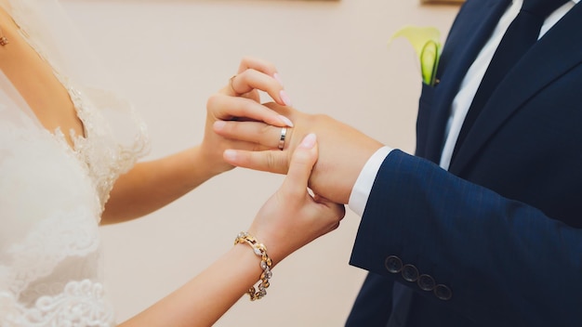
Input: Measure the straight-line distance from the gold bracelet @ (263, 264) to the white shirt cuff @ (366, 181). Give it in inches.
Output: 5.4 inches.
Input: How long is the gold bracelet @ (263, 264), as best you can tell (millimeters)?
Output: 69 millimeters.
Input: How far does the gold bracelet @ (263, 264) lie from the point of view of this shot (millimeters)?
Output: 680 millimeters.
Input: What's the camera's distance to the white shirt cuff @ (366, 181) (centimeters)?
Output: 65.1 centimeters.
